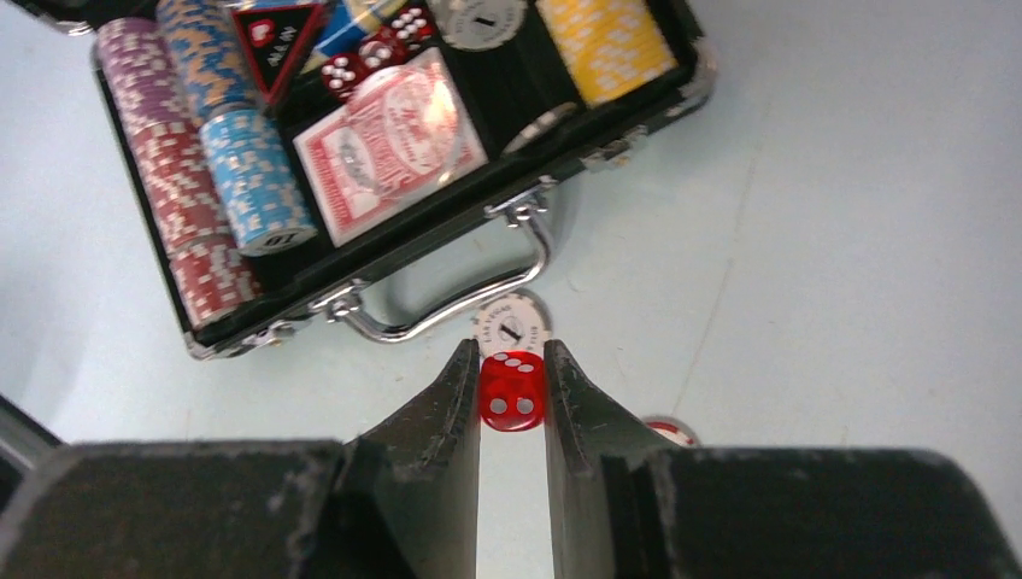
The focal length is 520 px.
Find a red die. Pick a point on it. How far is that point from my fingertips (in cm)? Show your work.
Where the fingertips would meet: pixel (512, 353), depth ≈ 14.9 cm
Red die: pixel (512, 379), depth ≈ 13.5 cm
Forward = object depth - fingertip depth = 13.5 - 14.9 = -1.4 cm
Right of the fingertips ≈ 0.0 cm
Down from the fingertips ≈ 0.5 cm
Total distance = sqrt(forward^2 + right^2 + down^2) = sqrt((-1.4)^2 + 0.0^2 + 0.5^2) = 1.5 cm
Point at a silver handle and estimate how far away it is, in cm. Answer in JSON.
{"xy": [342, 308], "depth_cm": 25.5}
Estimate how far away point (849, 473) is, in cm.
3.2
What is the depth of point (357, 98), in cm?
25.5
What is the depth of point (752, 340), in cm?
23.0
